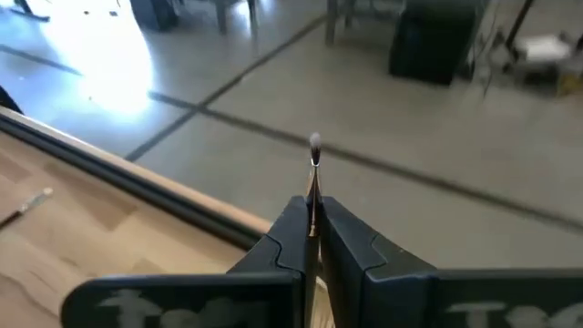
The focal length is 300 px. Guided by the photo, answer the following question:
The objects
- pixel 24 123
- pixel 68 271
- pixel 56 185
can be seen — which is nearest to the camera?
pixel 68 271

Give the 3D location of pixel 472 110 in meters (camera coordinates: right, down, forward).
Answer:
(1.228, -0.347, 1.977)

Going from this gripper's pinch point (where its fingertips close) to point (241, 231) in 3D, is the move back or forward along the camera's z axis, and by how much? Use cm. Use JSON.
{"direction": "forward", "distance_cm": 18.9}

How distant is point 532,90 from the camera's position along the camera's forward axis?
84.54 inches

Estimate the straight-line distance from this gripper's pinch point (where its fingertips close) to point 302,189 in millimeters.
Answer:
1374

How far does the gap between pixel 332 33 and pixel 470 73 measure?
4.143 feet

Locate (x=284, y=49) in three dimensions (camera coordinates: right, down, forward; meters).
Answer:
(-0.049, -1.064, 2.794)

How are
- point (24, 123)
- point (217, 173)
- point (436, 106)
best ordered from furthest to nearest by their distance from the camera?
point (436, 106) → point (217, 173) → point (24, 123)

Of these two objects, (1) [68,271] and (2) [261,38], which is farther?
(2) [261,38]

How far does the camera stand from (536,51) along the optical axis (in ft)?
8.220

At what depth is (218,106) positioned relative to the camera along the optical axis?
2083 millimetres

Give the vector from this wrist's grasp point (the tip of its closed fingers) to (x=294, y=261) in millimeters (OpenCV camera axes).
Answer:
(-10, 2, -47)

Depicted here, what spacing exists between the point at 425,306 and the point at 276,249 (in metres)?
0.035

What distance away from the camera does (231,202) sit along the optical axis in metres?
1.424

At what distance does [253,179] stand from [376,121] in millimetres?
903

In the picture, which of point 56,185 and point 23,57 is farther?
point 23,57

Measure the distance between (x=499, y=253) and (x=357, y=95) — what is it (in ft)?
4.340

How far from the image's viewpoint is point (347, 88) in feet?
7.250

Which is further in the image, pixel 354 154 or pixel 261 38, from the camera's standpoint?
pixel 261 38

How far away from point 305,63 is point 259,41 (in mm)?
681

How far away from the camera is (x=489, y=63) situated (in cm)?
246.7

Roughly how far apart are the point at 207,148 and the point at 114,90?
1.141 meters

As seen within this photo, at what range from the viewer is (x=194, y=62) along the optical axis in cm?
262.2

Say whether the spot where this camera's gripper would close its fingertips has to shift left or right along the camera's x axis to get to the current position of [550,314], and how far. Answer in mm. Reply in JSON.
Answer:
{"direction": "right", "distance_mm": 21}

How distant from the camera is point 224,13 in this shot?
317.9cm

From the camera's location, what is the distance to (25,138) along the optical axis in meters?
0.436

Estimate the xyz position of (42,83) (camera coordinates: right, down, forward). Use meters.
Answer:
(-2.034, -0.648, 2.409)
